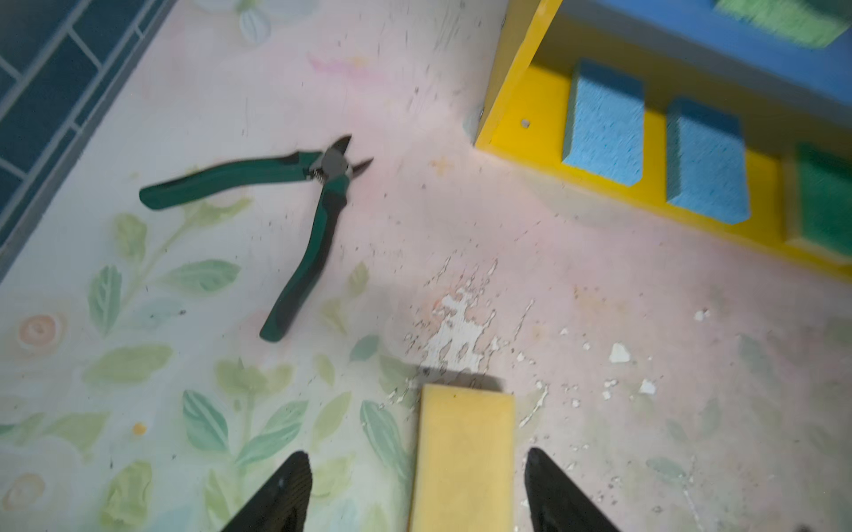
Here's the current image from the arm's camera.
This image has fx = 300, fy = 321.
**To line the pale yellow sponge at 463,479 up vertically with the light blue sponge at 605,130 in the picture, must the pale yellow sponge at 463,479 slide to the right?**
yes

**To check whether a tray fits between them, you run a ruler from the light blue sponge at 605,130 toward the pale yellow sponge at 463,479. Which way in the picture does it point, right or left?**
left

